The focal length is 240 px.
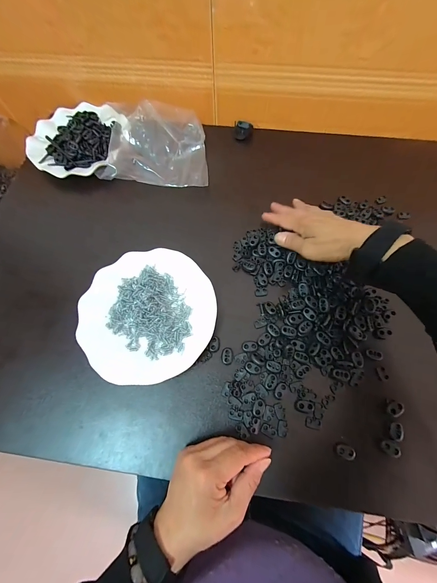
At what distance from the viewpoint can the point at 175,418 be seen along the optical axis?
30.5 cm

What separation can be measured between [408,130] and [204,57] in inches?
15.69

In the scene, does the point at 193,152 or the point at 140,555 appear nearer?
the point at 140,555

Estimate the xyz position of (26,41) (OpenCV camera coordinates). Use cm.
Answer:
(-31.7, -41.4, 39.8)

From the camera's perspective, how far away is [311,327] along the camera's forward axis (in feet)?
1.074

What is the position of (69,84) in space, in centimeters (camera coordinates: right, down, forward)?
(-30.4, -42.0, 48.9)

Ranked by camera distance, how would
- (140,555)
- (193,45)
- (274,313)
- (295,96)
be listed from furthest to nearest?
(295,96) → (193,45) → (274,313) → (140,555)

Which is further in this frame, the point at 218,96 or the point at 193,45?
the point at 218,96

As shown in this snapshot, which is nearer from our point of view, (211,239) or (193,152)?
(193,152)

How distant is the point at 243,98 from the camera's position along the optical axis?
0.446m

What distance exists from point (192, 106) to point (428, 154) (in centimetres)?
52.2

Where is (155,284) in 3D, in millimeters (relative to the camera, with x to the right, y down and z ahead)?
(-93, -10, 353)

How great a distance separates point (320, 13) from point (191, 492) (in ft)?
2.036

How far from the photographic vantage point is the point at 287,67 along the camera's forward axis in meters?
0.402

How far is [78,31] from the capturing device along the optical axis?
1.268ft

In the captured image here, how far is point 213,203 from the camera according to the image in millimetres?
525

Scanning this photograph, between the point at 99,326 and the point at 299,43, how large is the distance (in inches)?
20.55

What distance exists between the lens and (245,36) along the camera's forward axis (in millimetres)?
372

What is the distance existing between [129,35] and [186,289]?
0.416 metres

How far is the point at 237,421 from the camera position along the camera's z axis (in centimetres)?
29.9

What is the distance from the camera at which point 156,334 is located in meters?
0.332

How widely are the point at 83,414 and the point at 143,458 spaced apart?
9.5 centimetres

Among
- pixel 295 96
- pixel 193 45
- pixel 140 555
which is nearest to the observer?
pixel 140 555
